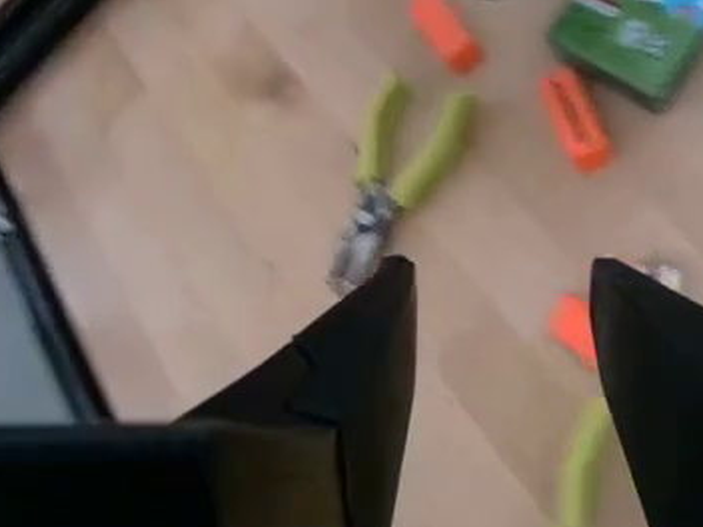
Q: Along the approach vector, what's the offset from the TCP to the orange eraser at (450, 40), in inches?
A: 11.5
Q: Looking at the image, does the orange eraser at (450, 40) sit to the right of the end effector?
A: No
